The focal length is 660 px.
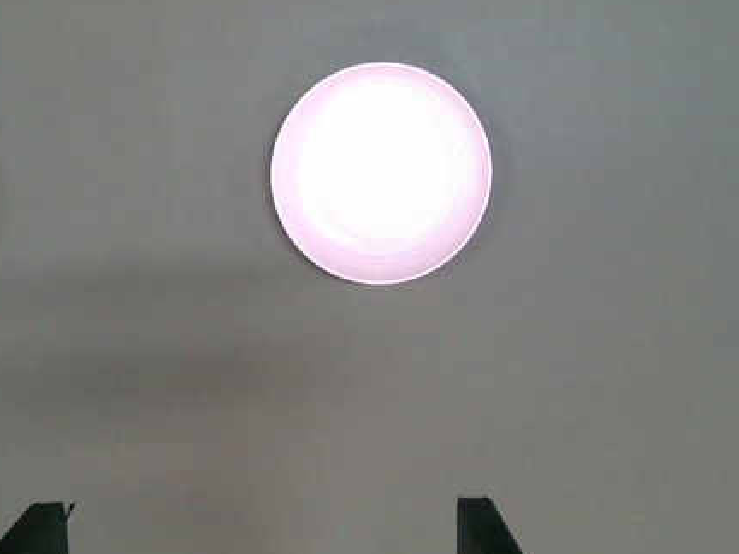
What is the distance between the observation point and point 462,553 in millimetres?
146

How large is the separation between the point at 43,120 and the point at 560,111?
1.564 feet

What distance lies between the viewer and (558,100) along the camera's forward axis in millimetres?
620

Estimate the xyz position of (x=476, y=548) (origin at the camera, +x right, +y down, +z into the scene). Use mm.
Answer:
(21, 53, 133)

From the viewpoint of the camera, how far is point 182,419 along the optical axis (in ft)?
2.113

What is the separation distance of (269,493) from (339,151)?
34.7 cm

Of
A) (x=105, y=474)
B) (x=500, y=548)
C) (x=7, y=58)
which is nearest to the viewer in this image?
(x=500, y=548)

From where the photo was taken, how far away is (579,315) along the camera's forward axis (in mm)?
658

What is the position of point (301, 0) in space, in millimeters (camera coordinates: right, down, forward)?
(-61, -248, 586)

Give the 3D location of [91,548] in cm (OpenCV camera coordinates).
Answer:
(-28.7, 28.0, 66.0)

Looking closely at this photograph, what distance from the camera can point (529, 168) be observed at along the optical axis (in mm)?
629

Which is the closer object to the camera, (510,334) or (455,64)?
(455,64)

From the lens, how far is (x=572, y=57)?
2.017 feet

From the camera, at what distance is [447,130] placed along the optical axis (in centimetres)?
60.5

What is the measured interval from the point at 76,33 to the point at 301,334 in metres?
0.348

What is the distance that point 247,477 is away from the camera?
660mm

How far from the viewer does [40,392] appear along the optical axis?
0.628 m

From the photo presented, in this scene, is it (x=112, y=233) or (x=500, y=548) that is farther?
(x=112, y=233)

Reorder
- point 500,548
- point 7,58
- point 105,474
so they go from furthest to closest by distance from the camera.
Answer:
point 105,474 > point 7,58 > point 500,548

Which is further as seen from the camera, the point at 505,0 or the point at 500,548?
the point at 505,0

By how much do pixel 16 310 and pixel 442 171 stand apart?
0.428 m

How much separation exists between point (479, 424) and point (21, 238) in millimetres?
481

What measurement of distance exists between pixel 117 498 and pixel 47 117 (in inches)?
15.05
